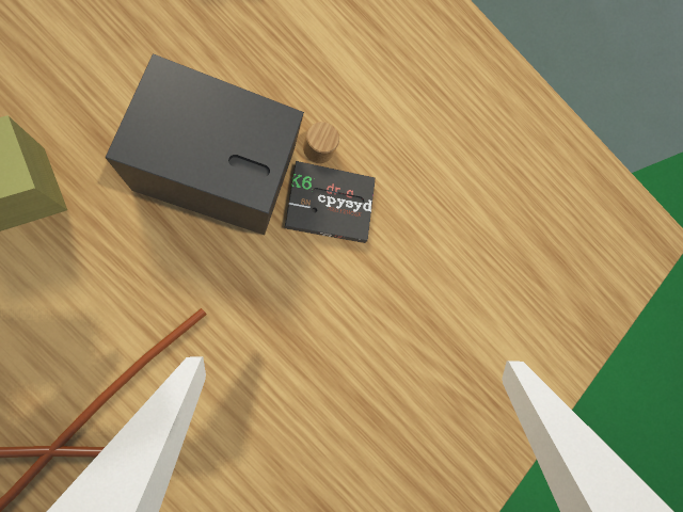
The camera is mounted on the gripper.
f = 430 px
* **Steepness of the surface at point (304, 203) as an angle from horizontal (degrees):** 0
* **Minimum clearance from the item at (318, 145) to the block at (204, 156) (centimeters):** 0.7
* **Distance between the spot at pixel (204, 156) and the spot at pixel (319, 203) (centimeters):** 10.1
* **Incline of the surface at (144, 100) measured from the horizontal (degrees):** 0
